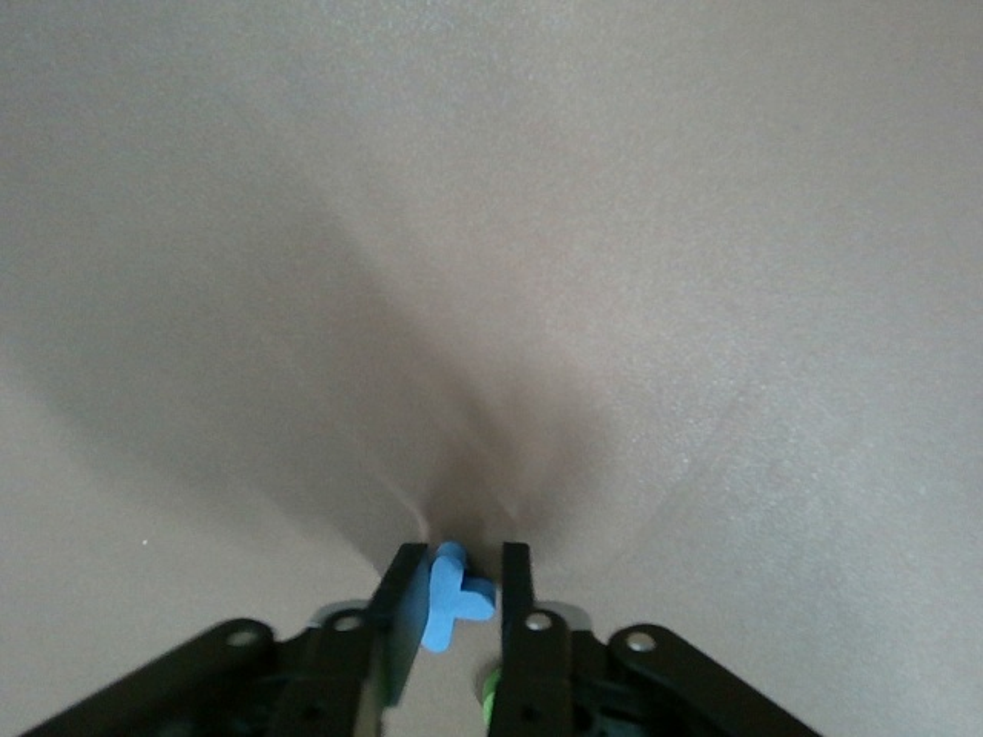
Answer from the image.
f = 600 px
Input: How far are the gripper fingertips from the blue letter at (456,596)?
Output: Approx. 1.0 cm.
